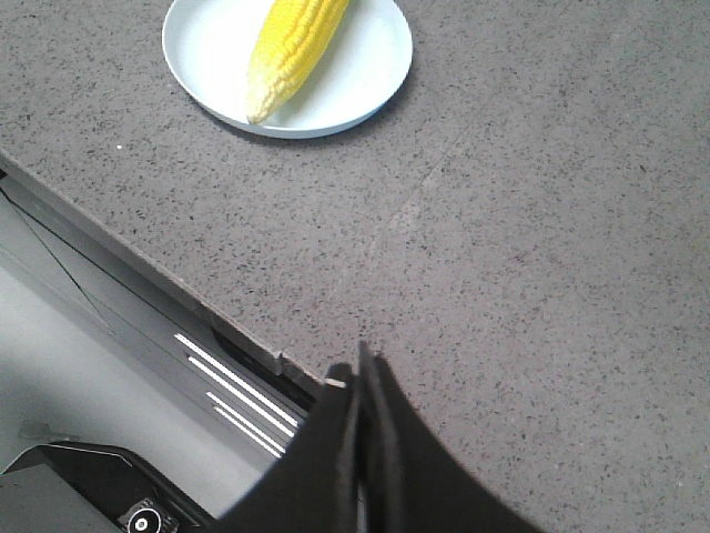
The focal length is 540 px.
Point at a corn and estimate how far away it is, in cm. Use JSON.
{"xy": [300, 27], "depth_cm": 37.2}
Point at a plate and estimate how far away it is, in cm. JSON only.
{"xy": [211, 36], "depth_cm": 42.3}
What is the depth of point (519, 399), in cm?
31.5
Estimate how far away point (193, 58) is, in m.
0.41
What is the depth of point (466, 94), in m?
0.43
